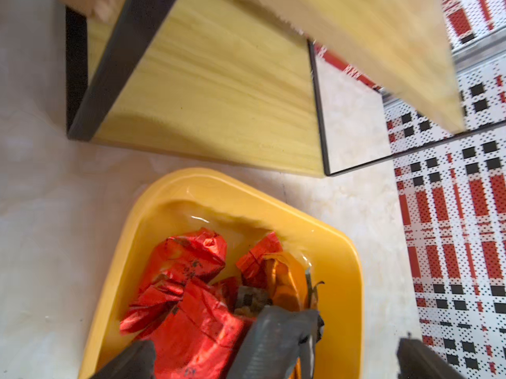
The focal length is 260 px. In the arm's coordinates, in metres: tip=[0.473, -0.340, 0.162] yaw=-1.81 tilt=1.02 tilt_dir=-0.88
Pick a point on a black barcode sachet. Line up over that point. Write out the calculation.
Black barcode sachet: at (261, 363)
Where the gripper would land: (171, 328)
Error right in the picture ~ 0.058 m
Error up in the picture ~ -0.024 m
Picture right, in the arm's axes = (cos(yaw), sin(yaw)) = (cos(-1.81), sin(-1.81)) = (-0.237, -0.972)
Picture up, in the arm's axes = (-sin(yaw), cos(yaw)) = (0.972, -0.237)
Move = error right * picture right + error up * picture up = 0.058 * (-0.237, -0.972) + (-0.024) * (0.972, -0.237) = (-0.037, -0.051) m
Goal = tip + move = (0.473, -0.340) + (-0.037, -0.051) = (0.436, -0.391) m
Distance to move = sqrt((-0.037)**2 + (-0.051)**2) = 0.063 m
Lined up already (within 0.02 m)? 0.063 >= 0.02, so no
